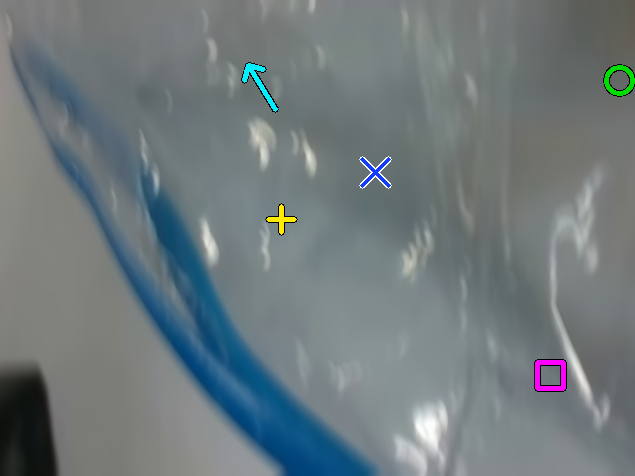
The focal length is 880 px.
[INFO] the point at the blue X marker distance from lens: 18 cm
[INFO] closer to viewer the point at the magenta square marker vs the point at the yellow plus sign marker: the point at the magenta square marker
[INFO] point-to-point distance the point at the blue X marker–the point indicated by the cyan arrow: 6 cm
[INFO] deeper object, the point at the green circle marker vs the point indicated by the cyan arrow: the point indicated by the cyan arrow
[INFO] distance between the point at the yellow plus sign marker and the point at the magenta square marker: 8 cm
